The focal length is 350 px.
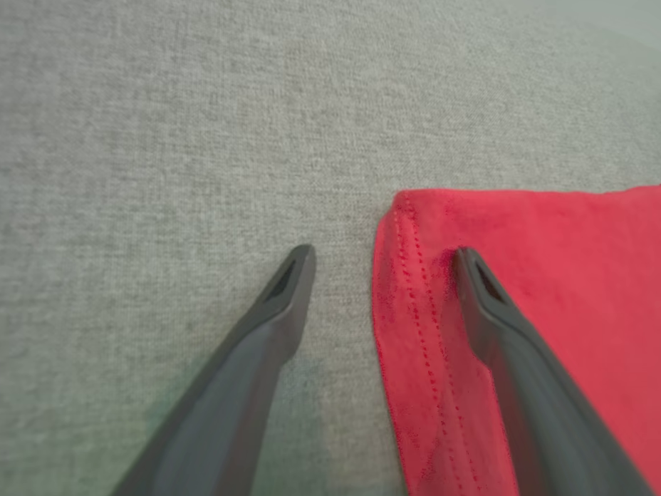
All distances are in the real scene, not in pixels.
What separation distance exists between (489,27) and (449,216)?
0.418 ft

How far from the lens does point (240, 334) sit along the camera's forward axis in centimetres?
7.5

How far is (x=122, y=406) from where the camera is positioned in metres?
0.079

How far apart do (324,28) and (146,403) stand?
136 millimetres

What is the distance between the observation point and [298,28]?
0.429 ft

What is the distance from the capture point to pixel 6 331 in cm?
7.8

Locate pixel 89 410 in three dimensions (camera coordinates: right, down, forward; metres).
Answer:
(-0.050, 0.034, 0.077)

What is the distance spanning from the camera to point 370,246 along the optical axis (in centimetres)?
10.6

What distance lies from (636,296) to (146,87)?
19.1 cm

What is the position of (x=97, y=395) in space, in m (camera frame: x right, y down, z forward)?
(-0.049, 0.031, 0.078)

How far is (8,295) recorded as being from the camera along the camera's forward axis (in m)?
0.081

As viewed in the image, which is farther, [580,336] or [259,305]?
[580,336]

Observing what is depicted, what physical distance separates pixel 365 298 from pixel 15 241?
0.275ft

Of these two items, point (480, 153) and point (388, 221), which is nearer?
point (388, 221)

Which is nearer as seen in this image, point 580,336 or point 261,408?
point 261,408

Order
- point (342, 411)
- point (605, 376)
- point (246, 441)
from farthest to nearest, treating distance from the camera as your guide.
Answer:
point (605, 376), point (342, 411), point (246, 441)

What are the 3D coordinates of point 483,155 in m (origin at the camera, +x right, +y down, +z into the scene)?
(0.061, -0.037, 0.132)

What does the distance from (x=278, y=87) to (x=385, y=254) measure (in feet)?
0.219

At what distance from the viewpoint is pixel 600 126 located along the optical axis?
0.165m

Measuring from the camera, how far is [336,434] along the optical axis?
0.086m

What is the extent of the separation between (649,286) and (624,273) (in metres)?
0.015

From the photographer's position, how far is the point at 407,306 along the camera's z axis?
10.0 centimetres

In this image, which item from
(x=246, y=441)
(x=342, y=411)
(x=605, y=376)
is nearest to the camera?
(x=246, y=441)
